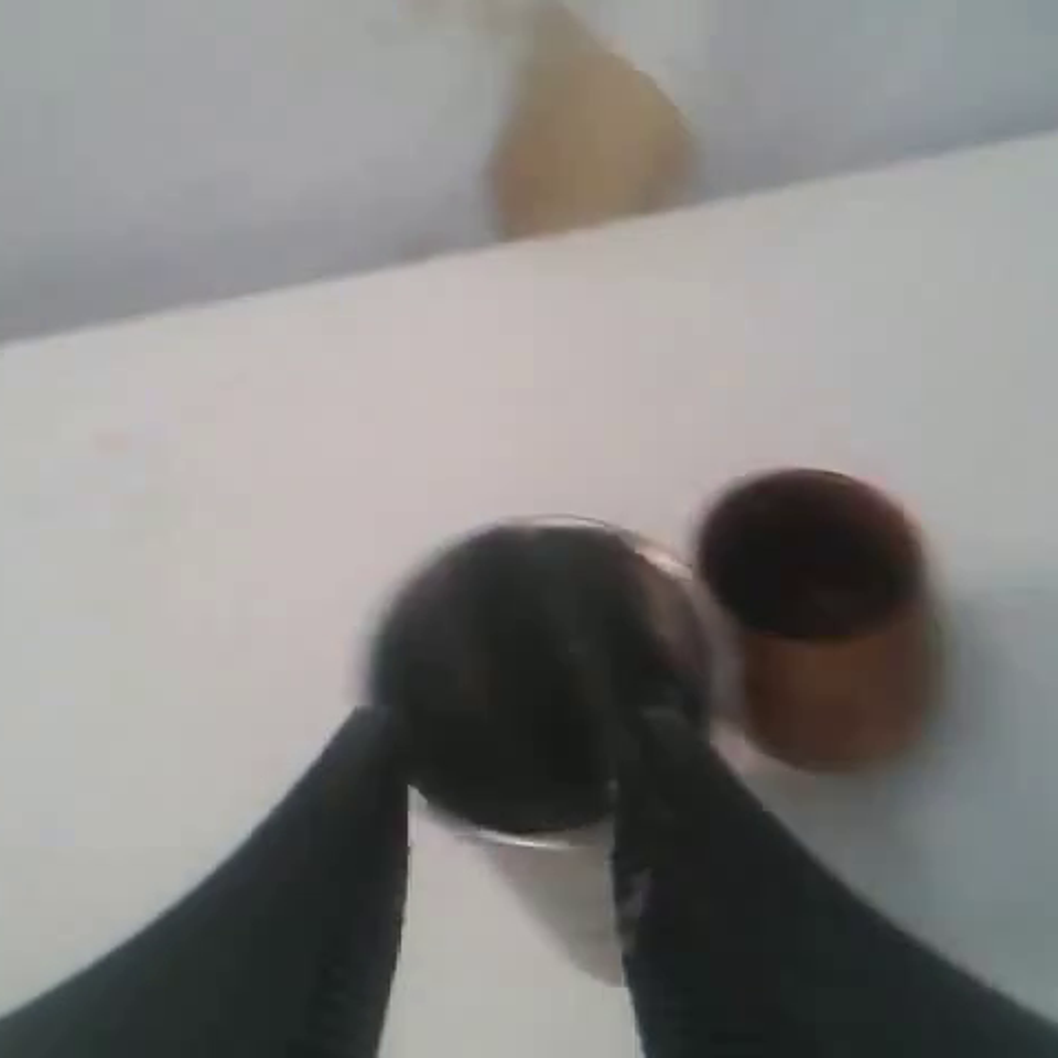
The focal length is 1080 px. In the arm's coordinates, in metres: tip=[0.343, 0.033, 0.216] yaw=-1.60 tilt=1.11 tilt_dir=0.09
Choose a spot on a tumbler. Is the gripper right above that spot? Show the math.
Tumbler: pixel (534, 660)
Spot straight below the gripper: below the image
Offset right in the image ≈ -0.024 m
Offset up in the image ≈ 0.113 m
Image right, in the arm's axes = (cos(yaw), sin(yaw)) = (cos(-1.60), sin(-1.60)) = (-0.029, -1.000)
Image up, in the arm's axes = (-sin(yaw), cos(yaw)) = (1.000, -0.029)
Move = offset right × image right + offset up × image up = -0.024 × (-0.029, -1.000) + 0.113 × (1.000, -0.029) = (0.114, 0.021) m
Target = tip + move = (0.343, 0.033) + (0.114, 0.021) = (0.457, 0.054) m
Distance to move = √(0.114² + 0.021²) = 0.116 m
Lined up (within 0.02 m)? 0.116 ≥ 0.02, so no
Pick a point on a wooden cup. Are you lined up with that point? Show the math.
Wooden cup: pixel (814, 618)
Spot straight below the gripper: below the image
Offset right in the image ≈ 0.063 m
Offset up in the image ≈ 0.164 m
Image right, in the arm's axes = (cos(yaw), sin(yaw)) = (cos(-1.60), sin(-1.60)) = (-0.029, -1.000)
Image up, in the arm's axes = (-sin(yaw), cos(yaw)) = (1.000, -0.029)
Move = offset right × image right + offset up × image up = 0.063 × (-0.029, -1.000) + 0.164 × (1.000, -0.029) = (0.162, -0.068) m
Target = tip + move = (0.343, 0.033) + (0.162, -0.068) = (0.505, -0.035) m
Distance to move = √(0.162² + (-0.068)²) = 0.176 m
Lined up (within 0.02 m)? 0.176 ≥ 0.02, so no
